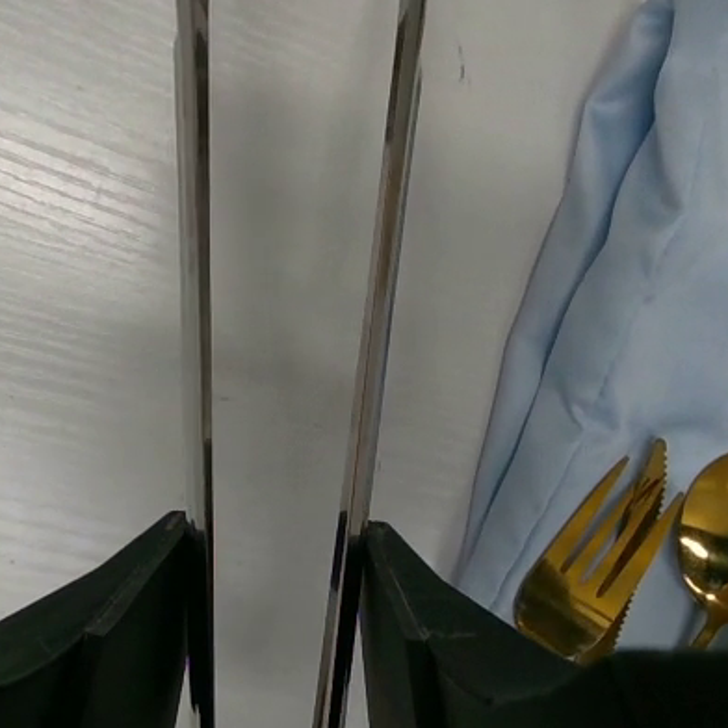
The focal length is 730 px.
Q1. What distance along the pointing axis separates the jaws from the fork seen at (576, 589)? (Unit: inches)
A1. 0.6 inches.

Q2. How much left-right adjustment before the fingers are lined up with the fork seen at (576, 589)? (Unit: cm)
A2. 8.1 centimetres to the right.

